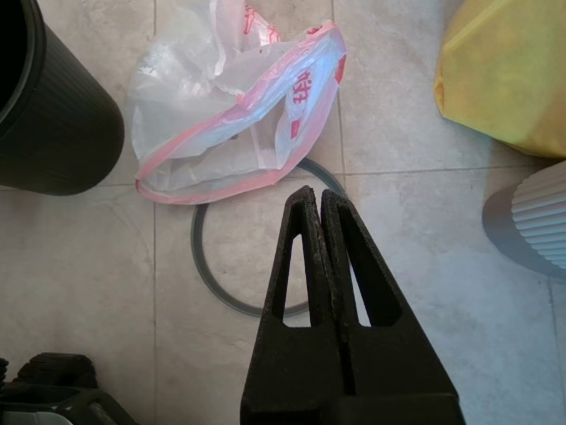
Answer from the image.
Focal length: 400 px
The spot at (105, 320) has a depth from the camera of 63 centimeters.
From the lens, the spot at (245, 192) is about 65 centimeters away.
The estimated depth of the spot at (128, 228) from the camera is 65 centimeters.
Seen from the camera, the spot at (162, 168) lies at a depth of 57 centimeters.
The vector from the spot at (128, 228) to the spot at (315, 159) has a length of 32 centimeters.
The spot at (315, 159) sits 65 centimeters from the camera.
